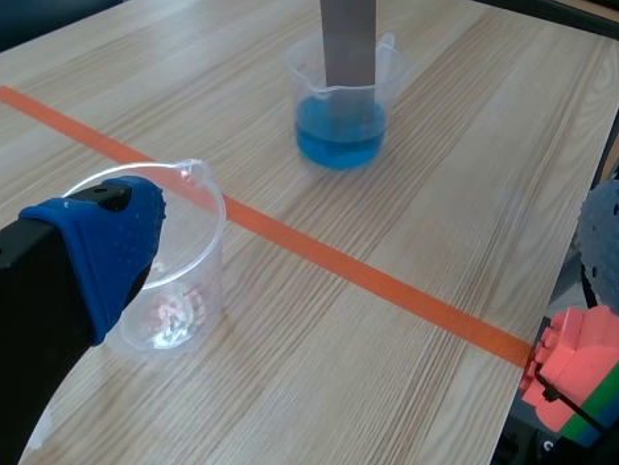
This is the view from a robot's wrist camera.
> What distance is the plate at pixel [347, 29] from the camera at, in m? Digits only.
0.372
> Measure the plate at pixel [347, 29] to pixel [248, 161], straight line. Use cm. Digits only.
13.9
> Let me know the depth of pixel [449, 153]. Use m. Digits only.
0.466
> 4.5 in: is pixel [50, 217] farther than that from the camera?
No.
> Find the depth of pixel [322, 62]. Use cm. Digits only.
41.3
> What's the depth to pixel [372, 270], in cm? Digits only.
36.5
